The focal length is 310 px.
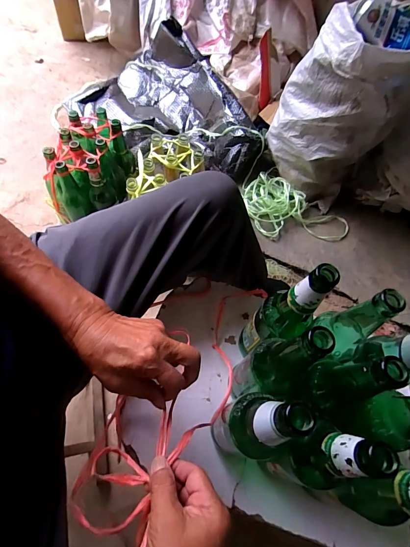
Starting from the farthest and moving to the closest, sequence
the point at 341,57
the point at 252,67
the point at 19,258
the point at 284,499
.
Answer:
the point at 252,67
the point at 341,57
the point at 284,499
the point at 19,258

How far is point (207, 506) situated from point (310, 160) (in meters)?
0.90

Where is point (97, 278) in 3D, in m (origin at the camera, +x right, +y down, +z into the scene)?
(-0.146, 0.006, 0.422)

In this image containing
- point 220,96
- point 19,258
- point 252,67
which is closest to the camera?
point 19,258

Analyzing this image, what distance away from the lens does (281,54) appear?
1.19 m

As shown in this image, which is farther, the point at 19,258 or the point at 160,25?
the point at 160,25

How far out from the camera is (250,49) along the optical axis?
3.786 feet

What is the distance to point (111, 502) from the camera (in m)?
0.62

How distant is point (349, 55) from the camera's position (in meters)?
0.66

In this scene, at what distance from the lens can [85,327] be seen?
332 mm

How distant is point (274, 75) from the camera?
43.74 inches

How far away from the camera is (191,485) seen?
0.30 m

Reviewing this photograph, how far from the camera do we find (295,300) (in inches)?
13.77

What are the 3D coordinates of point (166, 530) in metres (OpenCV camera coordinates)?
(-0.031, 0.209, 0.252)

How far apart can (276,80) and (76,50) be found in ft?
2.69

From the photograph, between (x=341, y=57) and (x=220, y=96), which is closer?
(x=341, y=57)

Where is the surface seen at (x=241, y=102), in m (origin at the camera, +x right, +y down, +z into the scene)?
(0.132, -0.614, 1.113)

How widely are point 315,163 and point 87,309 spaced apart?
826mm

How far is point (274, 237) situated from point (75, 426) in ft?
2.39

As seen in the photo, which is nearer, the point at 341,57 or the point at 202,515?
the point at 202,515

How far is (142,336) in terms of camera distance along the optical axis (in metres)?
0.33

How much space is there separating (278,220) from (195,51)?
686 mm

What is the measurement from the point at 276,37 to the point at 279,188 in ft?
2.01
